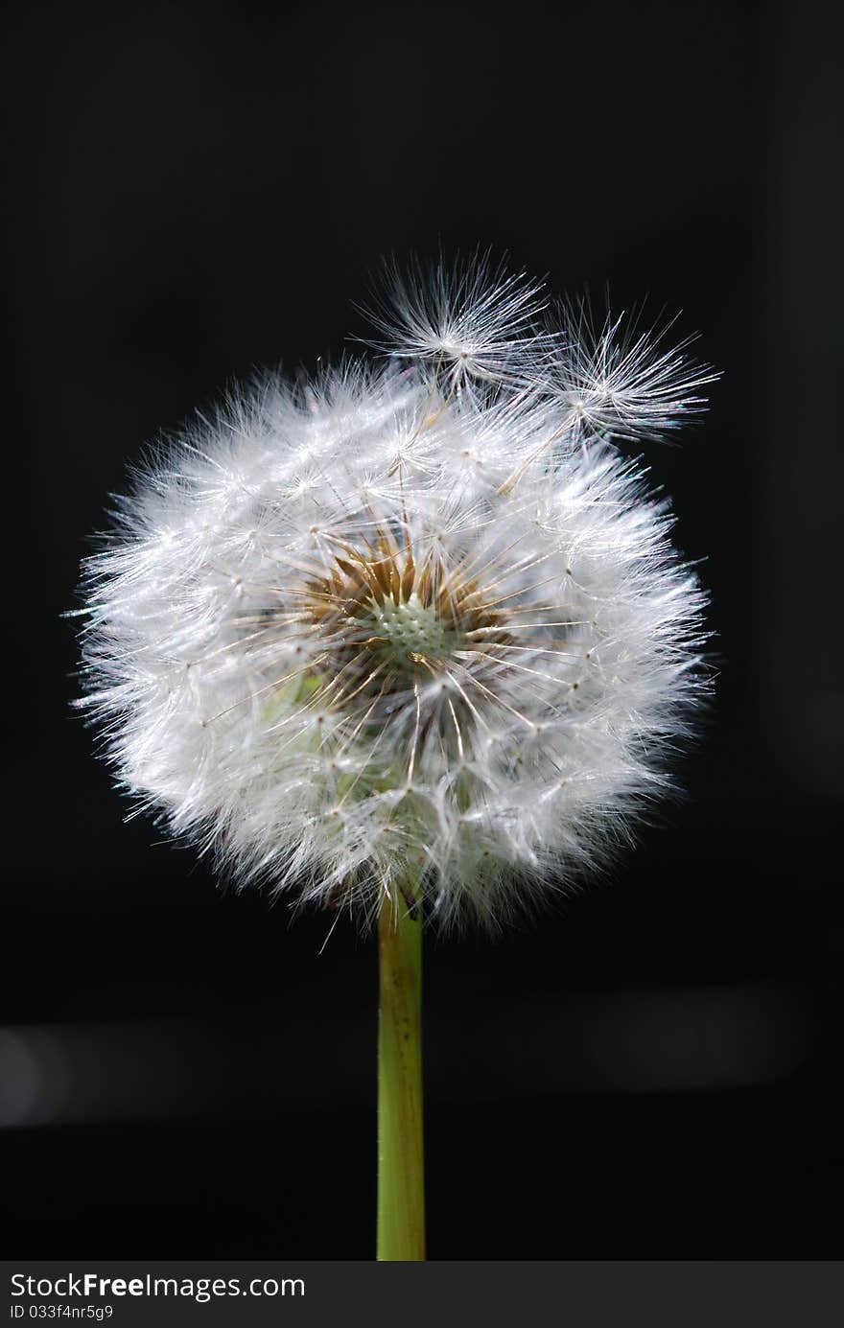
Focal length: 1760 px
<question>what depth is the green stem at pixel (399, 1088) at
Use a full sentence.</question>
<answer>The depth of the green stem at pixel (399, 1088) is 12.2 centimetres.</answer>
<question>Where along the depth axis is point (291, 417), counting from the camera? Use a full sentence.</question>
<answer>Seen from the camera, point (291, 417) lies at a depth of 13.7 centimetres.</answer>
<question>Calculate the distance from the green stem at pixel (399, 1088) to point (291, 417). Use a full sentence.</question>
<answer>The estimated distance from point (291, 417) to the green stem at pixel (399, 1088) is 5.2 centimetres.</answer>
<question>Say whether point (172, 535) is located less than 30 centimetres from the camera that shot this.</question>
<answer>Yes</answer>
<question>What distance is there between point (657, 629) and point (557, 506)? Use a full sentence.</question>
<answer>Point (657, 629) and point (557, 506) sit about 1.2 centimetres from each other.</answer>
<question>Give me the range from the camera to point (557, 506). Use a full sentence.</question>
<answer>The camera sees point (557, 506) at a depth of 12.9 centimetres.</answer>
<question>Report the depth value at point (657, 629). Use a full sentence.</question>
<answer>From the viewpoint of this photo, point (657, 629) is 12.9 centimetres away.</answer>
